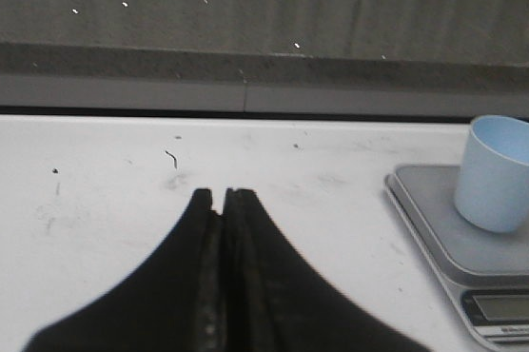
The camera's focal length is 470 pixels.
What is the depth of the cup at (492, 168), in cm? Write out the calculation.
Actual span ≈ 10.4 cm
Edges: (492, 115), (492, 232)
Span in the image = 232 − 115 = 117 px
Depth = focal length × actual span / span in the image = 470 × 10.4 / 117 = 41.8 cm
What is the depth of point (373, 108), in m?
0.649
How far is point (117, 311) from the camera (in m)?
0.065
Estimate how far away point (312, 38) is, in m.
0.639
